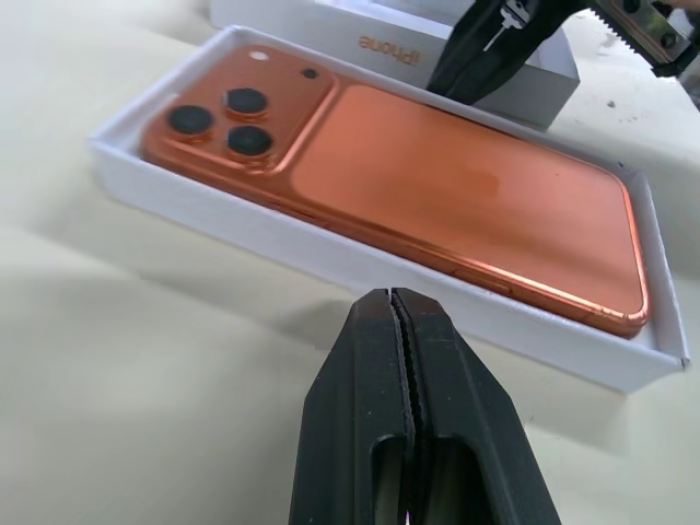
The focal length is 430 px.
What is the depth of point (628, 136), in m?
0.249
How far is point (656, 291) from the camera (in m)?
0.142
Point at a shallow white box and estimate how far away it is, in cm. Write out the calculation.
Location: (166, 190)
Endpoints: (140, 97), (676, 302)
Size in the image = sqrt((676 - 140)**2 + (302 - 97)**2) = 574 px
True size ~ 18.8 cm
Distance from the camera = focal length * true size / size in the image = 430 * 18.8 / 574 = 14.1 cm
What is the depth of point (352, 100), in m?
0.170
